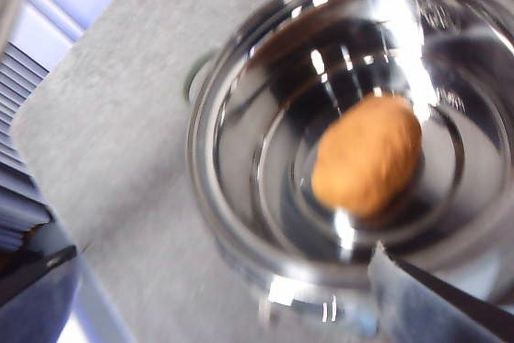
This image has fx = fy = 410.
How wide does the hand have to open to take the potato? Roughly 0.089 m.
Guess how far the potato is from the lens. Roughly 0.276 m.
